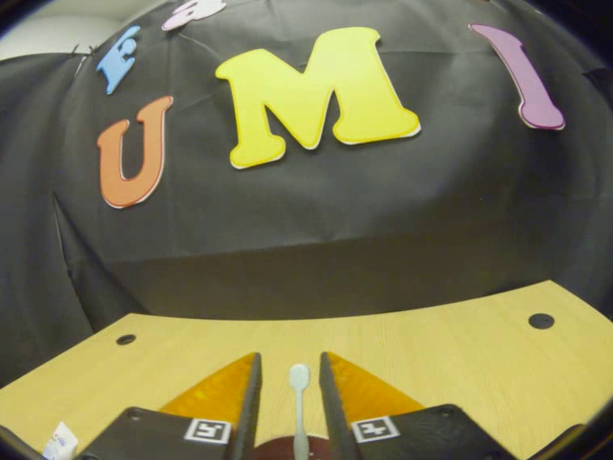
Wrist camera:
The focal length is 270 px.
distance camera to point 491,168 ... 0.343 meters
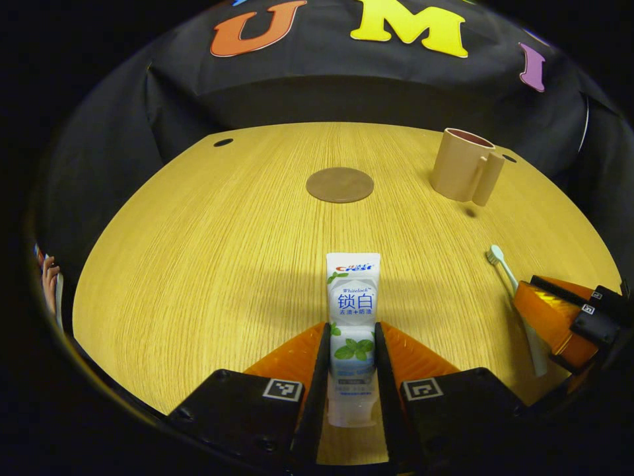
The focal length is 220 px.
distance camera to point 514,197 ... 0.255 meters
